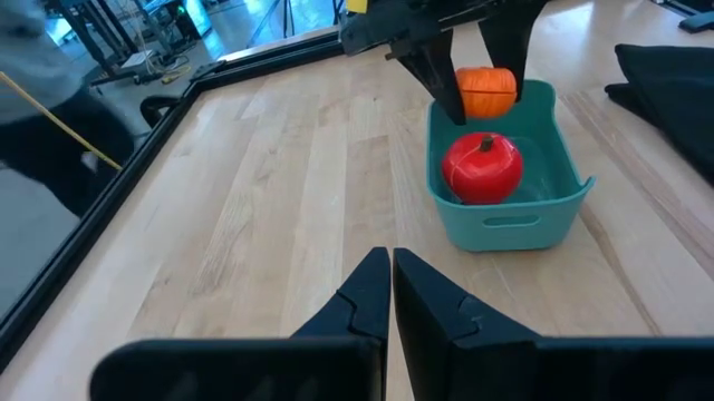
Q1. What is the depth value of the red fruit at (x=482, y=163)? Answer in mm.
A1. Somewhere near 255 mm.

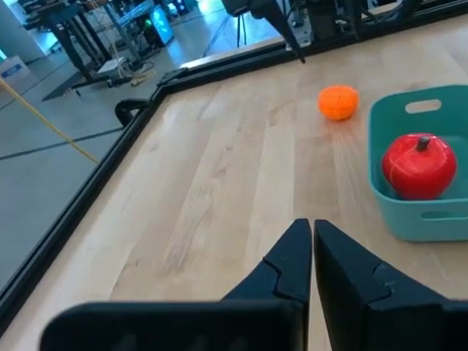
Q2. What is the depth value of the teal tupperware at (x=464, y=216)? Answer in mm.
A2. Somewhere near 230 mm.

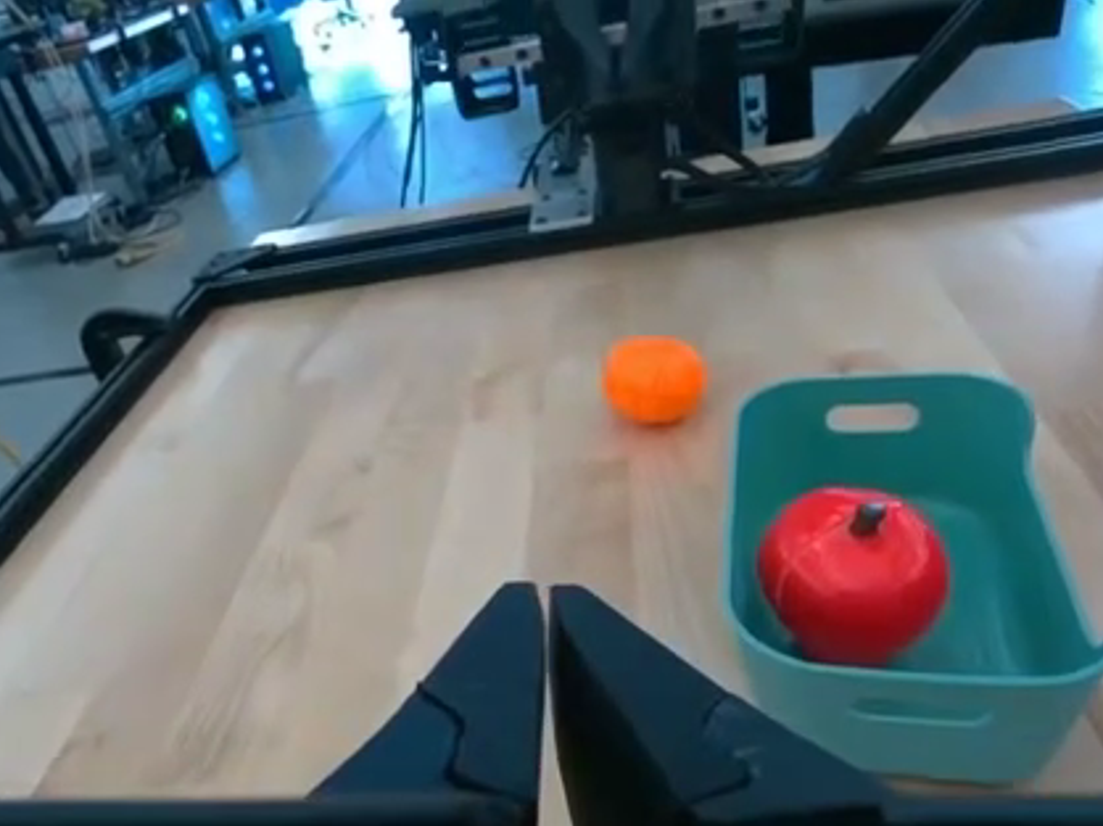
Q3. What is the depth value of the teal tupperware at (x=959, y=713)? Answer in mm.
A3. Somewhere near 227 mm.

